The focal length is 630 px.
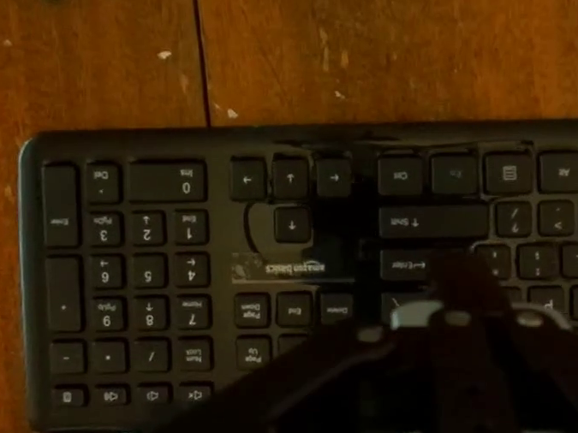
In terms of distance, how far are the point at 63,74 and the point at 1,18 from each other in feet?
0.120

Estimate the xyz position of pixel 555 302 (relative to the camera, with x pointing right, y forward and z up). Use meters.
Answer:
(0.118, 0.270, -0.038)

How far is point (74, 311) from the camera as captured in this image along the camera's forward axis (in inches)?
11.33

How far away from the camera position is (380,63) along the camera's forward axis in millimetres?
285

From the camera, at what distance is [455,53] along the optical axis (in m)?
0.282

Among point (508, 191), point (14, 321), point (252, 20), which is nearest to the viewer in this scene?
point (508, 191)

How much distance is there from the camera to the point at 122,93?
298mm

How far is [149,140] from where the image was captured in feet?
0.942

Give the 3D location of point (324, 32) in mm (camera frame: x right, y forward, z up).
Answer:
(17, 286, 84)

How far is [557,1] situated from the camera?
0.904ft

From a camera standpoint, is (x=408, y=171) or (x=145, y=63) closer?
(x=408, y=171)

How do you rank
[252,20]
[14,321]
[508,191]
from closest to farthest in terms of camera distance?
[508,191], [252,20], [14,321]

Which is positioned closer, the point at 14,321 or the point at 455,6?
the point at 455,6

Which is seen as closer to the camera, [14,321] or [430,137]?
[430,137]

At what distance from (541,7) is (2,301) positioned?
0.287 m

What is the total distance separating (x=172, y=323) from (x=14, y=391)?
95 mm

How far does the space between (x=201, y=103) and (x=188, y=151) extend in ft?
0.085

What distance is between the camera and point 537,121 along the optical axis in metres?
0.274

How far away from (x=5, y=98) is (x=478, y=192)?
0.220 metres

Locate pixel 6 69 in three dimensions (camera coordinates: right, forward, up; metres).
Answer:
(-0.129, 0.301, 0.067)

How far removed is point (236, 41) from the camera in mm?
290

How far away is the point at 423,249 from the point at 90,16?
184 millimetres

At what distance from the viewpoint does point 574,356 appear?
107 mm
